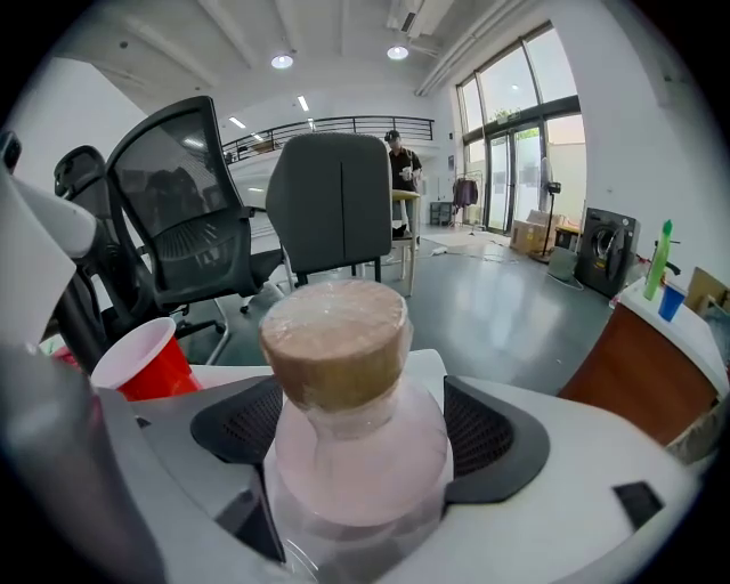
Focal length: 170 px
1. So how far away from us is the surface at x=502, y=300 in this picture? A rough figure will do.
Approximately 0.99 m
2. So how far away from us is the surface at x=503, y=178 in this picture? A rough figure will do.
Approximately 2.51 m
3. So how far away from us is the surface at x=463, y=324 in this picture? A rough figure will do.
Approximately 0.85 m
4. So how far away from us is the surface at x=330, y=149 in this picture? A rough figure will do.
Approximately 0.38 m
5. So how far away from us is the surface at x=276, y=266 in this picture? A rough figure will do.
Approximately 0.71 m
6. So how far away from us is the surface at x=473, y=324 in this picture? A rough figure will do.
Approximately 0.83 m
